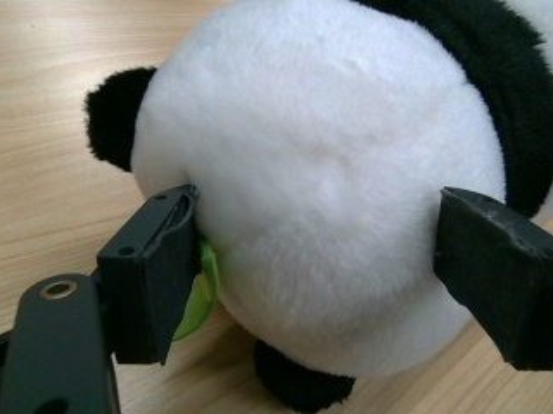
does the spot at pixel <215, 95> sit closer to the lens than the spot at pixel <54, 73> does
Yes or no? yes
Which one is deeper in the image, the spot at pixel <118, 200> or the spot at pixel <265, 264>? the spot at pixel <118, 200>
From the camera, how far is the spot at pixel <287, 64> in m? 0.108 meters
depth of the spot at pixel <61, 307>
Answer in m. 0.061 meters
